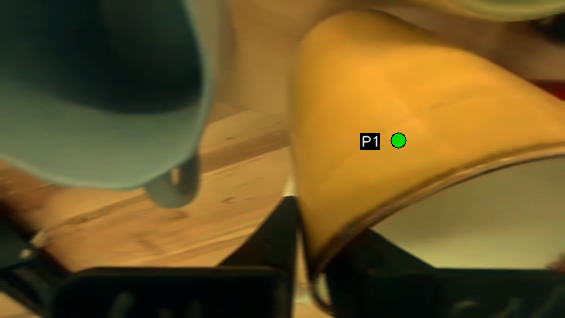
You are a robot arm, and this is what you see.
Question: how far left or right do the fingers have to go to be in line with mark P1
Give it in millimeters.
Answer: 16 millimeters to the right.

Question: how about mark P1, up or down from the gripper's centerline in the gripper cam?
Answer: Up.

